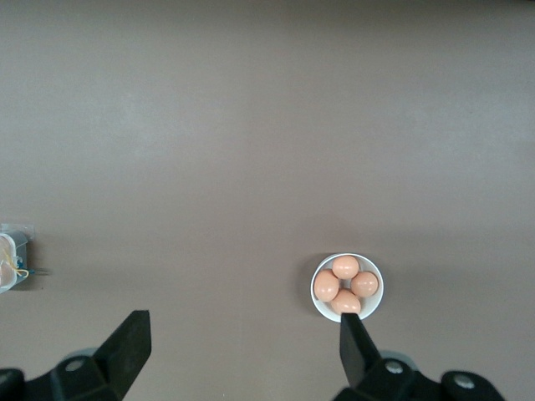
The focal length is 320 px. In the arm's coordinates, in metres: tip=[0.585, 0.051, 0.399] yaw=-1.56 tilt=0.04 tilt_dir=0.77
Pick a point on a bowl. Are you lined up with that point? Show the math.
Bowl: pixel (369, 304)
Spot straight below the gripper: (267, 215)
Gap right in the image ≈ 0.169 m
Gap up in the image ≈ -0.148 m
Image right, in the arm's axes = (cos(yaw), sin(yaw)) = (cos(-1.56), sin(-1.56)) = (0.011, -1.000)
Image up, in the arm's axes = (-sin(yaw), cos(yaw)) = (1.000, 0.011)
Move = gap right * image right + gap up * image up = 0.169 * (0.011, -1.000) + (-0.148) * (1.000, 0.011) = (-0.146, -0.171) m
Goal = tip + move = (0.585, 0.051) + (-0.146, -0.171) = (0.439, -0.120) m
Distance to move = sqrt((-0.146)^2 + (-0.171)^2) = 0.225 m
Lined up (within 0.02 m)? 0.225 >= 0.02, so no
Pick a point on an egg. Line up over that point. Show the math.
Egg: pixel (326, 281)
Spot straight below the gripper: (267, 215)
Gap right in the image ≈ 0.097 m
Gap up in the image ≈ -0.105 m
Image right, in the arm's axes = (cos(yaw), sin(yaw)) = (cos(-1.56), sin(-1.56)) = (0.011, -1.000)
Image up, in the arm's axes = (-sin(yaw), cos(yaw)) = (1.000, 0.011)
Move = gap right * image right + gap up * image up = 0.097 * (0.011, -1.000) + (-0.105) * (1.000, 0.011) = (-0.104, -0.098) m
Goal = tip + move = (0.585, 0.051) + (-0.104, -0.098) = (0.481, -0.047) m
Distance to move = sqrt((-0.104)^2 + (-0.098)^2) = 0.143 m
Lined up to begin with (within 0.02 m)? 0.143 >= 0.02, so no
